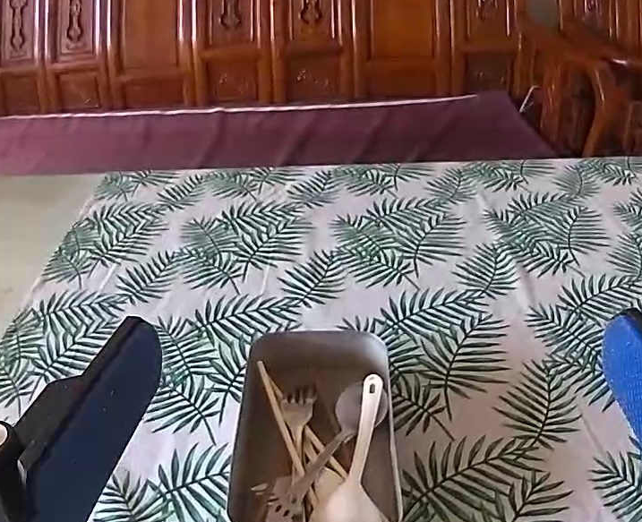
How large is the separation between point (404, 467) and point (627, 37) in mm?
1445

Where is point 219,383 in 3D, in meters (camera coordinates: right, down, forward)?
(-0.100, 0.122, 0.528)

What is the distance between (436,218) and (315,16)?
0.880 meters

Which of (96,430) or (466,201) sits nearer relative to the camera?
(96,430)

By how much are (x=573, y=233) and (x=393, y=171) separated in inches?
11.91

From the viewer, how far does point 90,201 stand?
82.0 centimetres

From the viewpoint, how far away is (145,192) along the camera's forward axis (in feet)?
2.748

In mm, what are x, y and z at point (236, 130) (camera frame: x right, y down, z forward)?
(-208, -311, 1300)

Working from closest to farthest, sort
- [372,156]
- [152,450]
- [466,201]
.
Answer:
[152,450] < [466,201] < [372,156]

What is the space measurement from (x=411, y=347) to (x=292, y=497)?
21.1 cm

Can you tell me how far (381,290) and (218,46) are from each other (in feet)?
3.465

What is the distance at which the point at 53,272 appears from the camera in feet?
2.211

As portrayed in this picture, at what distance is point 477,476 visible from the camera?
42.5 centimetres

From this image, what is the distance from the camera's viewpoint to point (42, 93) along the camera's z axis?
1485 mm

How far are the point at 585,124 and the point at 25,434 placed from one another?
1119 millimetres

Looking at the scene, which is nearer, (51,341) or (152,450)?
(152,450)

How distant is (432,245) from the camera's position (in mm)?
694

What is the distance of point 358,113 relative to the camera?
134.8cm

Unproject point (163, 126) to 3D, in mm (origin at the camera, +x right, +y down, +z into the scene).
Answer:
(-408, -329, 1340)

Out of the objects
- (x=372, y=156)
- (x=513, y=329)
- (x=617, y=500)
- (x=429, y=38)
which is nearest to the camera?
(x=617, y=500)

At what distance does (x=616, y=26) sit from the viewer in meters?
1.314

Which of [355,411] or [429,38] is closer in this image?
[355,411]

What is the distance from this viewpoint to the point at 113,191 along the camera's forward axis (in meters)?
0.849
